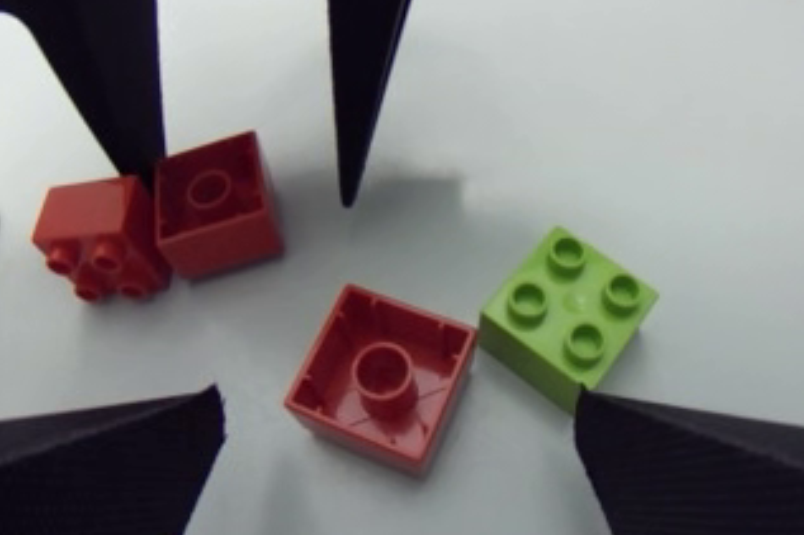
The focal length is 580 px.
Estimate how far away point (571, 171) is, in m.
0.171
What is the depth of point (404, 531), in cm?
12.1
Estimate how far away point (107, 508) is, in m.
0.066
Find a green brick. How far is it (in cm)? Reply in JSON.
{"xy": [564, 313], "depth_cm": 12.8}
